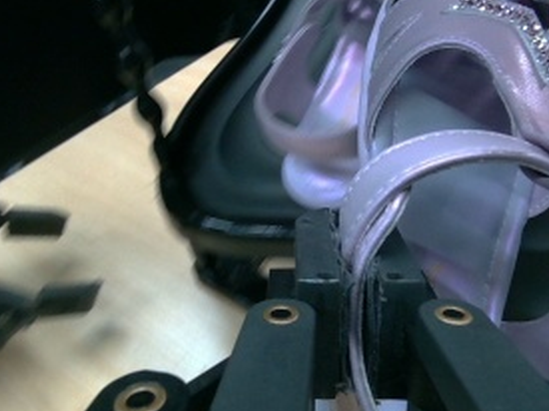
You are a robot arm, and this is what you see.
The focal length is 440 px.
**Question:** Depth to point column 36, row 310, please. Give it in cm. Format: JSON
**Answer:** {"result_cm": 27.0}

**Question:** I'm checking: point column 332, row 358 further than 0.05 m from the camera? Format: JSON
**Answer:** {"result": true}

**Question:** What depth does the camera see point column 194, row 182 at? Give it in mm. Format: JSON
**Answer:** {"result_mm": 266}

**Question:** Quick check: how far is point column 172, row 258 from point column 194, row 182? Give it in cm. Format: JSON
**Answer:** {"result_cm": 11.1}

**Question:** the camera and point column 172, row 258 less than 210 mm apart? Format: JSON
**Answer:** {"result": false}

